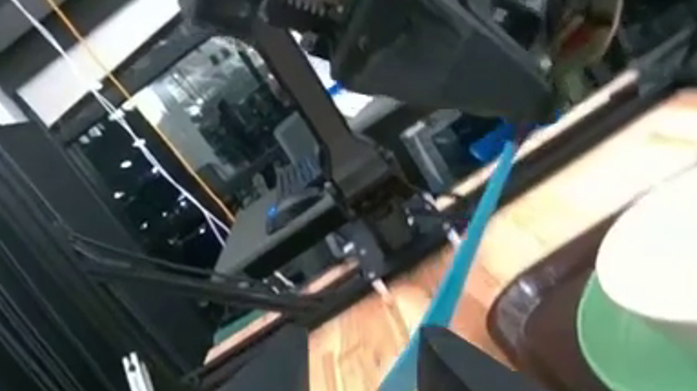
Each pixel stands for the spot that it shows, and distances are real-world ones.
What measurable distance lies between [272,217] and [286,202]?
0.041m

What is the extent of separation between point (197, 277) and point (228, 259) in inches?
14.59

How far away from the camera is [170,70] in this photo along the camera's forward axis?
11.219ft

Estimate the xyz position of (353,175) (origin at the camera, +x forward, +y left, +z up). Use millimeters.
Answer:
(699, -5, 22)

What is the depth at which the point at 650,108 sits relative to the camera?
736mm

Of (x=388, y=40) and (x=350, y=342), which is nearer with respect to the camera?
(x=388, y=40)

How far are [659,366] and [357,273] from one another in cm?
47.9

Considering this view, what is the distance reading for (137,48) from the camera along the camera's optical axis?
131.92 inches

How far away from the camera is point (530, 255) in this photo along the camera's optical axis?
1.925 ft

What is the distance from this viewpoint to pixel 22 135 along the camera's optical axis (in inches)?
111.37

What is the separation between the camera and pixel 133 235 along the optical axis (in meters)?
3.357

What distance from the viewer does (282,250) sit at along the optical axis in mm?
1072

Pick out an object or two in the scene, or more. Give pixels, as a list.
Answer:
- blue-handled spoon (457, 266)

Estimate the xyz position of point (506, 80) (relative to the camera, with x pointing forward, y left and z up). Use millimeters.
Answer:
(208, -53, 38)

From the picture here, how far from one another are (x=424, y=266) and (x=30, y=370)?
8.159ft

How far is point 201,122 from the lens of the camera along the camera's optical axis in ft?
11.443

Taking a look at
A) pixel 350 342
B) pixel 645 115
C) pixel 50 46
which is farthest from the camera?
pixel 50 46
